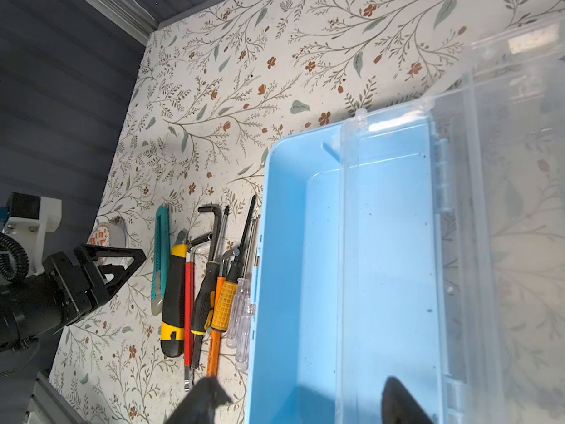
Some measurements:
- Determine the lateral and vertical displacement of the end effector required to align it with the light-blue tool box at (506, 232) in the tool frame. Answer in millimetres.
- 168 millimetres to the right, 29 millimetres down
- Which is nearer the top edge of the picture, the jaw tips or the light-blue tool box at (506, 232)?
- The light-blue tool box at (506, 232)
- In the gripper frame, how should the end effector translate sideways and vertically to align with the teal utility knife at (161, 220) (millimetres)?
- 212 millimetres to the left, 131 millimetres down
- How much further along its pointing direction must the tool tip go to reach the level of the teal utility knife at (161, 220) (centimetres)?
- Approximately 37.4 centimetres
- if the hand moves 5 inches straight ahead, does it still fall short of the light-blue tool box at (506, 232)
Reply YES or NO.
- YES
